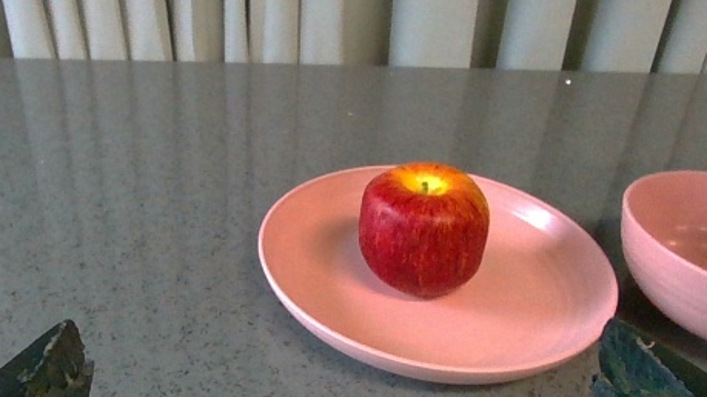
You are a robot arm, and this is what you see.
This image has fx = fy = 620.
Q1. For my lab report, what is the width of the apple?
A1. 0.065 m.

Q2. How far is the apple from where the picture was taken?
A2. 0.303 m.

